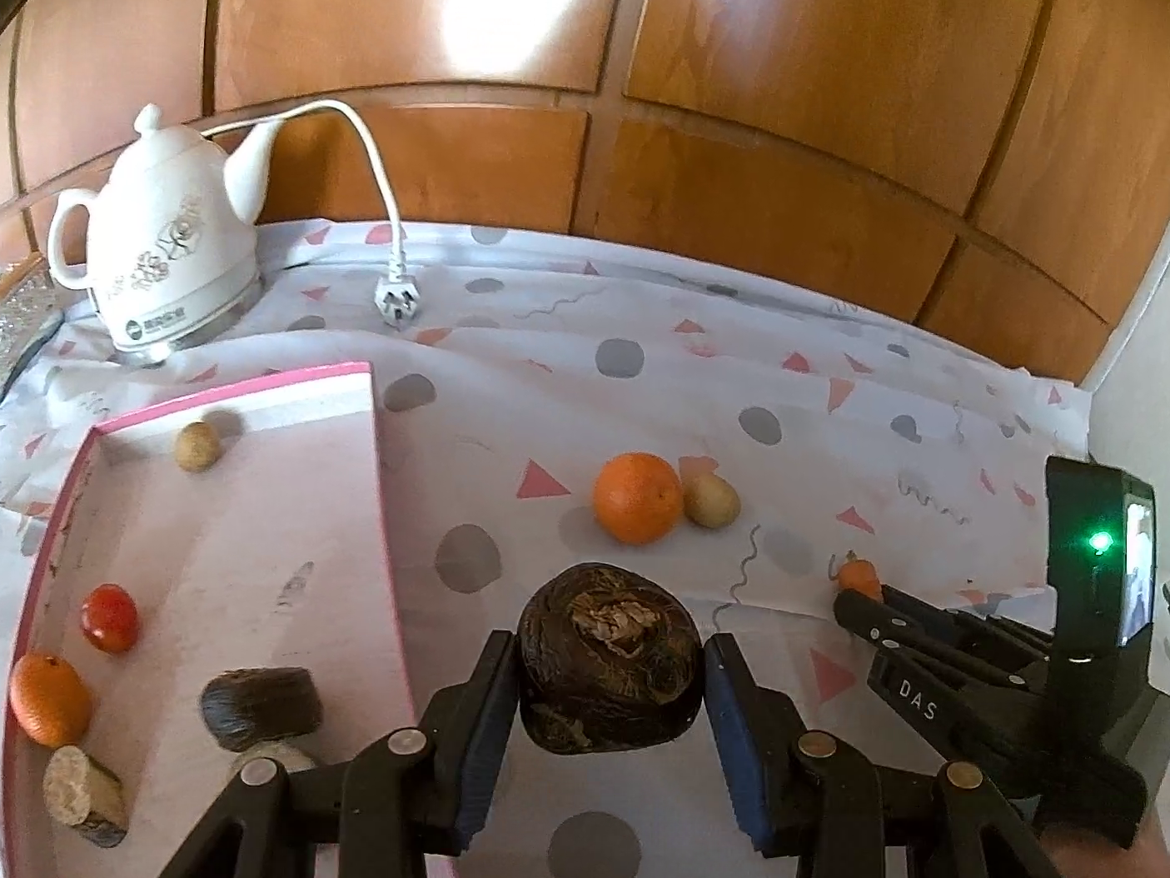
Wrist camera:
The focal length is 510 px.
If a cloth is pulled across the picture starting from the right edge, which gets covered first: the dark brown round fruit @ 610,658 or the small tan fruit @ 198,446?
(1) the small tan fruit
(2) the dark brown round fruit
(2)
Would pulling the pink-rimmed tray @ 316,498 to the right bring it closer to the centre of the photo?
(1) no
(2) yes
(2)
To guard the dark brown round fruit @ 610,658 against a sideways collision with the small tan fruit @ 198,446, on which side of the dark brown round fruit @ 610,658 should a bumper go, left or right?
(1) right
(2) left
(2)
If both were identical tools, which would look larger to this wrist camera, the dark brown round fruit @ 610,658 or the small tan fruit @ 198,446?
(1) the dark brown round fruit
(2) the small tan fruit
(1)
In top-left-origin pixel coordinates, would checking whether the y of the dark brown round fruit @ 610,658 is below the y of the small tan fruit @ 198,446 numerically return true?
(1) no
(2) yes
(1)
